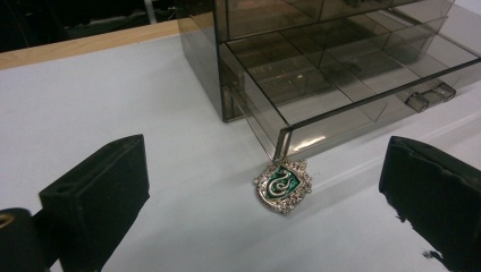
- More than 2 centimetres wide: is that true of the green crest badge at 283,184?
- yes
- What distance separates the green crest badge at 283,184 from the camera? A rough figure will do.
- 16 centimetres
